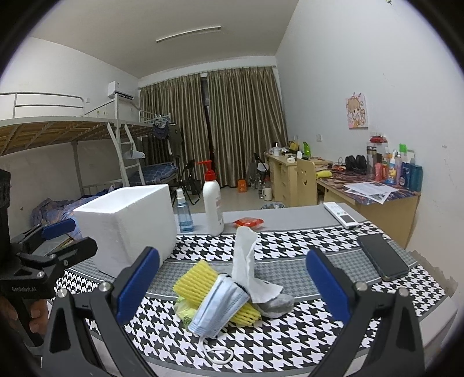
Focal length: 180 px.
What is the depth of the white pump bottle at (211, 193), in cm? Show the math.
Actual size ~ 19.9 cm
Edge pixels: (207, 160), (217, 234)
Apparent size = sqrt((217 - 207)**2 + (234 - 160)**2) = 75 px
Distance = focal length * actual size / apparent size = 180 * 19.9 / 75 = 47.8 cm
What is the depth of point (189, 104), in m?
3.58
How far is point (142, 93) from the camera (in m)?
3.50
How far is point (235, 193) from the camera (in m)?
3.57
